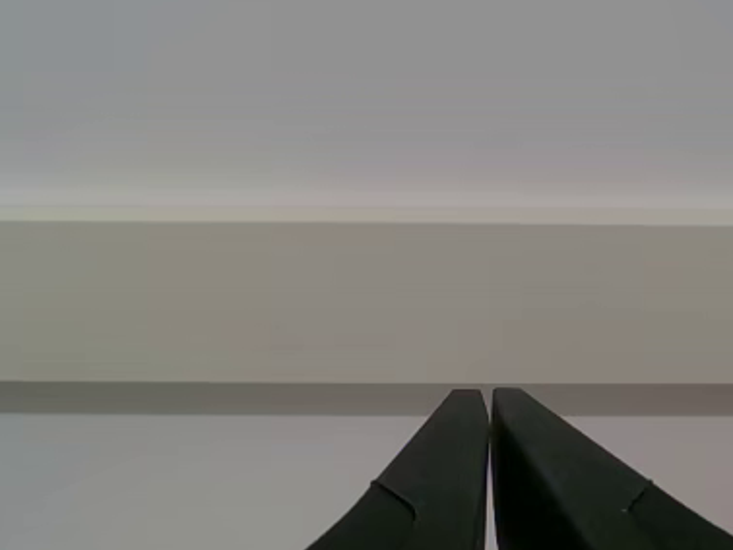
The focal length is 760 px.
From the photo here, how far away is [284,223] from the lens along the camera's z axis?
0.45 metres

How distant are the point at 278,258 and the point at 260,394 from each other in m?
0.11

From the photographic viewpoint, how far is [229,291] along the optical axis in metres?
0.46

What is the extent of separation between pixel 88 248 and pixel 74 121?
7.5 centimetres

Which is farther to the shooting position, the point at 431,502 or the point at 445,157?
the point at 445,157

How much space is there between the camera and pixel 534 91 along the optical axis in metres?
0.43

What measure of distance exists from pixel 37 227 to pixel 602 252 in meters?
0.33

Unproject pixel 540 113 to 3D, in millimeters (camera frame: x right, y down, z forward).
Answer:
(100, -94, 435)

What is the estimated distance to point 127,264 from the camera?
462 millimetres

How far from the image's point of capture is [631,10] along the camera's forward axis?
414 mm

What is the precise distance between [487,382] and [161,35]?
0.28 m

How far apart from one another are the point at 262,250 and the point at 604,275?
0.20 meters

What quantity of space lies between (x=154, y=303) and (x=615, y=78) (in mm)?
304

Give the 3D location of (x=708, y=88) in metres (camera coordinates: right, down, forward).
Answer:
(0.196, -0.108, 0.424)

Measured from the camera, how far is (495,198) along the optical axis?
1.481 ft

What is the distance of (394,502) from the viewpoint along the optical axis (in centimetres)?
6.9

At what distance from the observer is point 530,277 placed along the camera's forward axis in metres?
0.45

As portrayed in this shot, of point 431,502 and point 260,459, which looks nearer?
point 431,502

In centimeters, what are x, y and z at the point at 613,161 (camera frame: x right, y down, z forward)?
(14.6, -6.7, 44.1)

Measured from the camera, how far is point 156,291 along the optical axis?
467 millimetres

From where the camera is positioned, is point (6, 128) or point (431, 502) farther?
point (6, 128)
